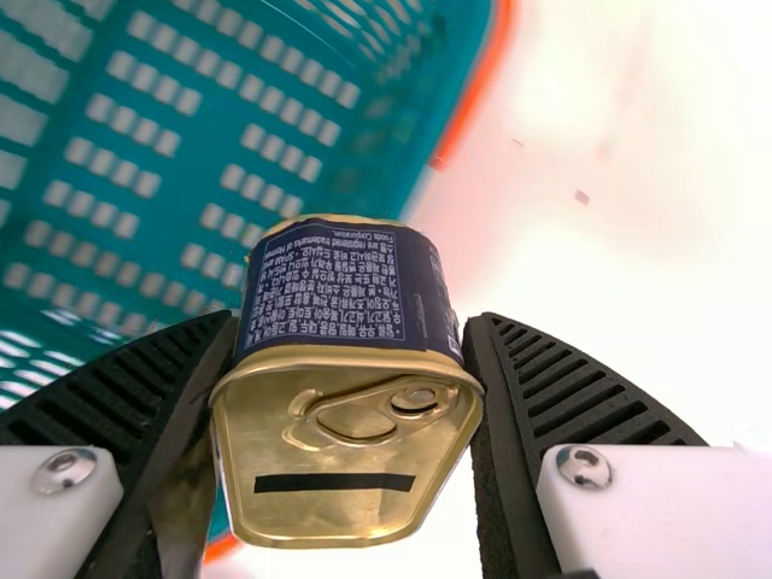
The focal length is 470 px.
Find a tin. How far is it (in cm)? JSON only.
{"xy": [346, 407], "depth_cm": 9.6}
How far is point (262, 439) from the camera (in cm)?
10.0
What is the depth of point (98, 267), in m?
0.38
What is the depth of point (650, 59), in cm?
31.3
